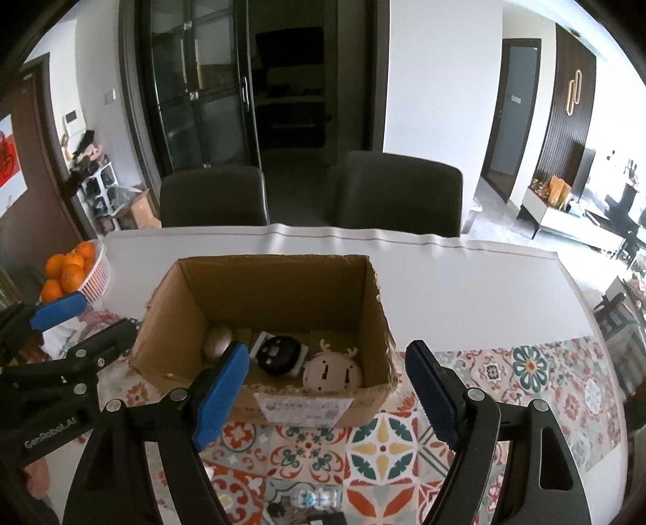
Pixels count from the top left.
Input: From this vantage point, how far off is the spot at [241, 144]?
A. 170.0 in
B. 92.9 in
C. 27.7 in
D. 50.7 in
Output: D. 50.7 in
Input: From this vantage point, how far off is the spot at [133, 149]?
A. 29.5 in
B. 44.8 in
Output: B. 44.8 in
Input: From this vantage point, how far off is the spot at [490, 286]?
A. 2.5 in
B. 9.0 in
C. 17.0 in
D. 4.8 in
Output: C. 17.0 in
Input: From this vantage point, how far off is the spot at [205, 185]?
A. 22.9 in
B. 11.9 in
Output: A. 22.9 in
